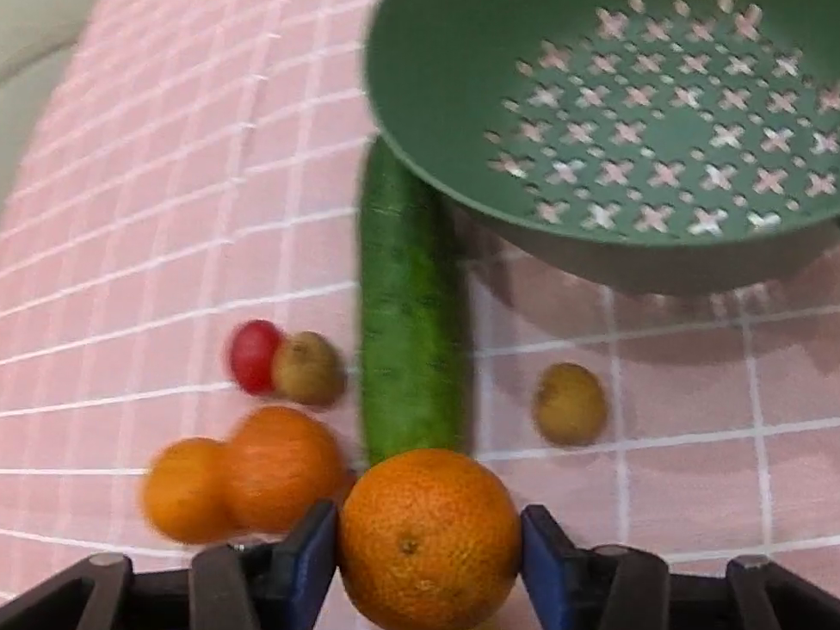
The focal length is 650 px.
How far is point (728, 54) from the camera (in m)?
0.24
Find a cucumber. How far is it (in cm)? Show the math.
Position in the image: (413, 321)
Edges: (359, 302), (464, 301)
Size in the image = sqrt((464 - 359)^2 + (302 - 301)^2) = 105 px
Actual size: about 3.7 cm
Depth = focal length * actual size / size in the image = 650 * 3.7 / 105 = 22.9 cm
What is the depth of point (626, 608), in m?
0.08
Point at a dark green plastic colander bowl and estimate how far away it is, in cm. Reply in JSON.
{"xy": [681, 69], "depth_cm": 24.5}
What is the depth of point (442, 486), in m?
0.13
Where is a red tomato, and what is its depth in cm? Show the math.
Position in the image: (256, 341)
Edges: (246, 391), (259, 320)
Size in the image = sqrt((259 - 246)^2 + (391 - 320)^2) = 72 px
Actual size: about 3.0 cm
Depth = focal length * actual size / size in the image = 650 * 3.0 / 72 = 27.1 cm
